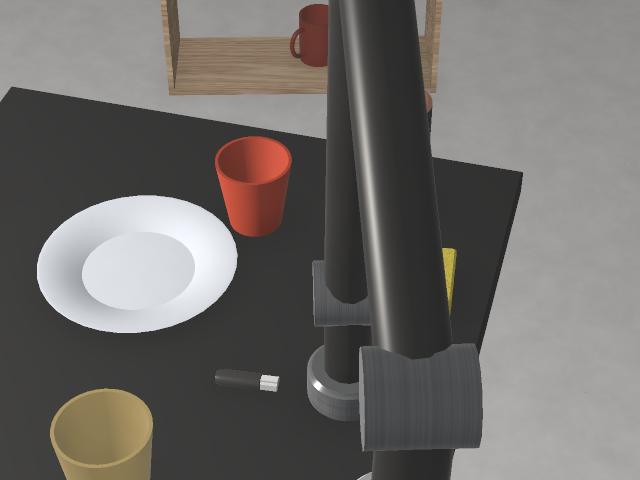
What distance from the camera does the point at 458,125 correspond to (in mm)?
2822

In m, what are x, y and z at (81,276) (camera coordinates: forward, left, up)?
(1.302, 0.225, -0.034)

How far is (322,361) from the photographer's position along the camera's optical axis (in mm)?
1180

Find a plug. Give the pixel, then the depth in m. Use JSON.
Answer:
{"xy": [246, 380], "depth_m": 1.195}

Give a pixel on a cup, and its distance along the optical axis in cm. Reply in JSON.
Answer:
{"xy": [254, 200], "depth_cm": 130.7}

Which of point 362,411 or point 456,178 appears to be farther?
point 456,178

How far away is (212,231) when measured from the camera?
133.4cm

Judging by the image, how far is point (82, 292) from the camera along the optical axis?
4.209 ft

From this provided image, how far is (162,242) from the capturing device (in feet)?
4.38

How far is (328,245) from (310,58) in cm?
194.6

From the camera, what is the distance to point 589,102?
9.444 feet

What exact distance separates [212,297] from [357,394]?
7.38 inches

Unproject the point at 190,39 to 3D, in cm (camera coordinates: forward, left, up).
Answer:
(303.2, 28.5, 44.1)

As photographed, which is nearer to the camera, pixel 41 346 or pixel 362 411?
pixel 362 411

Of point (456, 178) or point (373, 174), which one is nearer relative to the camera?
point (373, 174)

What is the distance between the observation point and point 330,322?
1.10 metres

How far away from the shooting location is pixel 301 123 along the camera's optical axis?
2829mm

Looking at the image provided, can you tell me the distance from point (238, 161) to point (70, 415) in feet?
1.22

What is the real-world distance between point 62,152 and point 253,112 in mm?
1427
